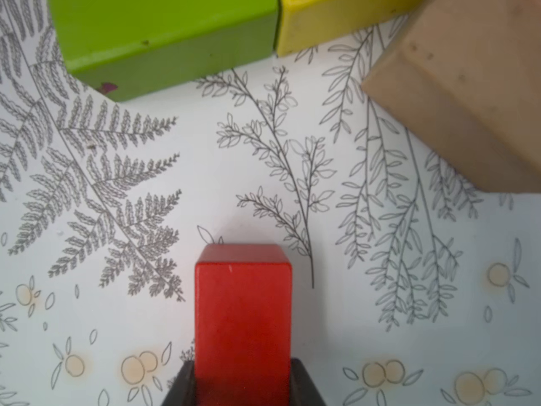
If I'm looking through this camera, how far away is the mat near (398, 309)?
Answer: It's roughly 0.115 metres from the lens.
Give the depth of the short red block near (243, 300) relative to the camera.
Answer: Close to 0.081 metres.
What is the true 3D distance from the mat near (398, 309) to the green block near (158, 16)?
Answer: approx 0.124 metres
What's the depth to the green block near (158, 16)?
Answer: About 0.076 metres.
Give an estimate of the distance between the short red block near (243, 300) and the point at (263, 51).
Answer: Looks like 0.078 metres.
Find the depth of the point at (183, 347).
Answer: 0.109 metres from the camera.
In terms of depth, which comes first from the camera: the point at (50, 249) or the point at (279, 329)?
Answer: The point at (279, 329) is nearer.
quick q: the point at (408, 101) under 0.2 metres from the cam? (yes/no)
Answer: yes
